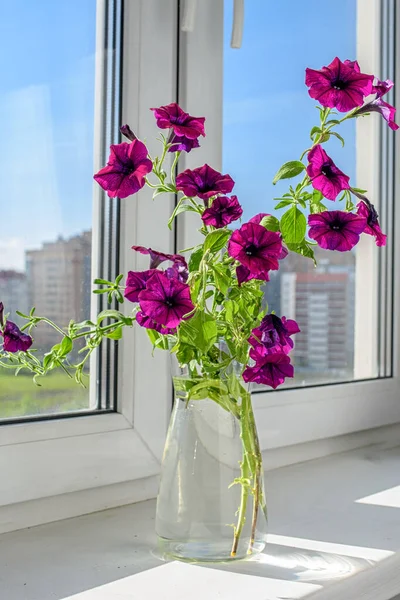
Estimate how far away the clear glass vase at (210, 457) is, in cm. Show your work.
Endpoints: (185, 374), (172, 558)
True size ≈ 19.0 cm
Apparent size = √((185 - 172)² + (558 - 374)²) = 184 px
Focal length ≈ 800 px
Depth = focal length · true size / apparent size = 800 · 19.0 / 184 = 82.6 cm
